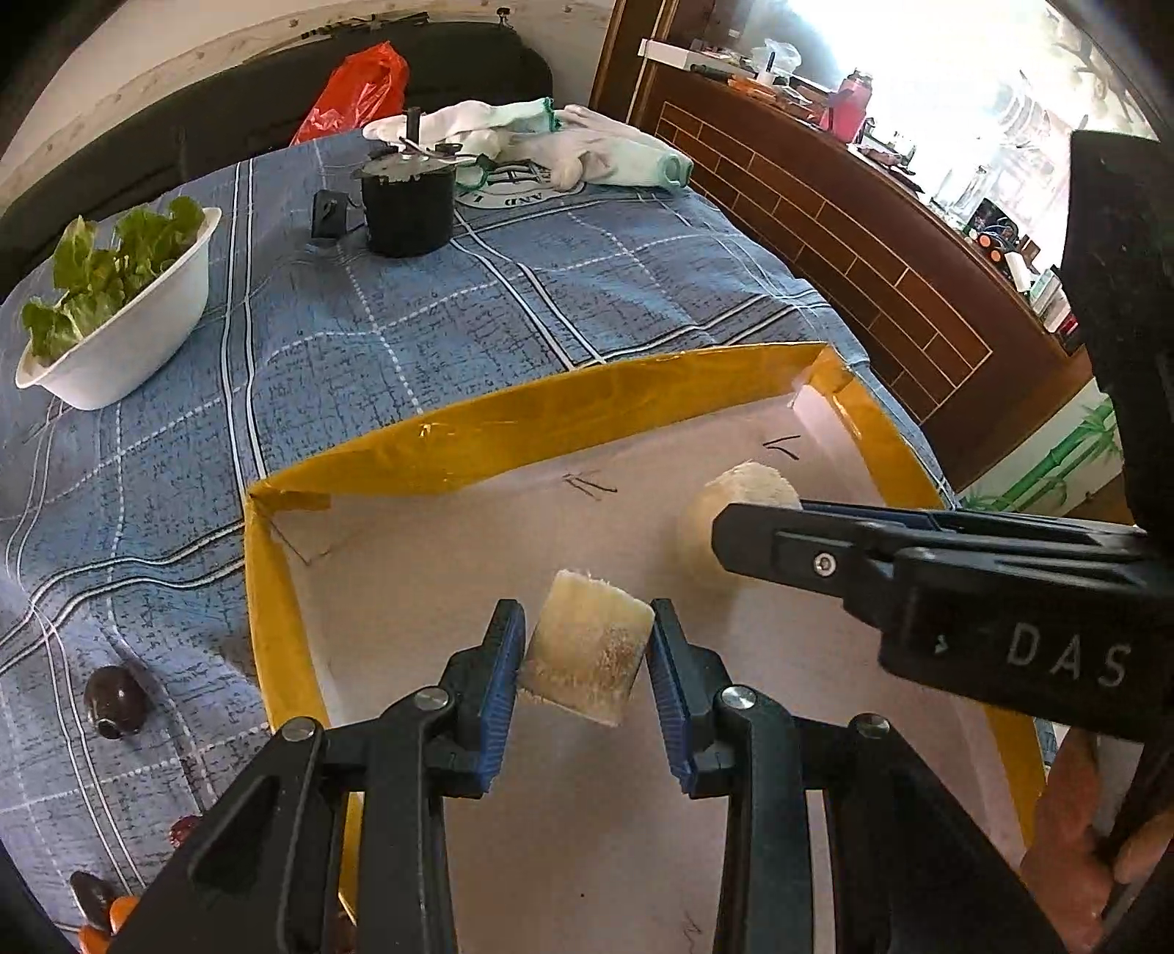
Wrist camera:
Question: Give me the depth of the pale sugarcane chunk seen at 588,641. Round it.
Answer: It's roughly 10 cm from the lens.

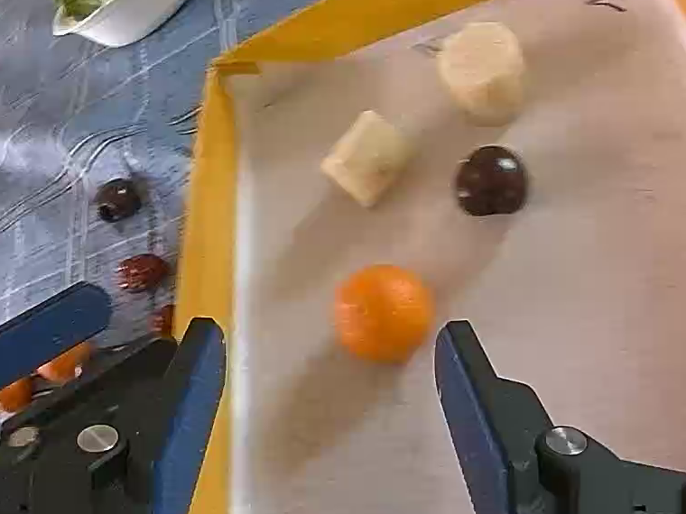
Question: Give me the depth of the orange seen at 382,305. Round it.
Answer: It's roughly 19 cm from the lens.

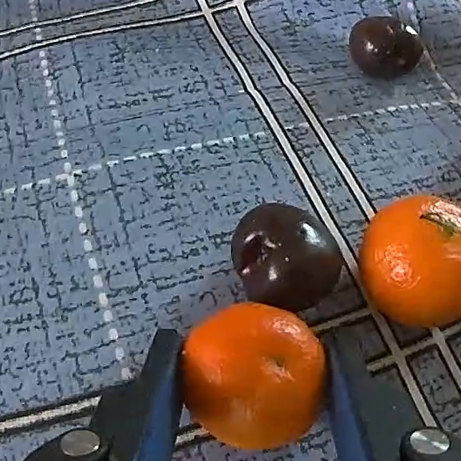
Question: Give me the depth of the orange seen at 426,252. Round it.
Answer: It's roughly 12 cm from the lens.

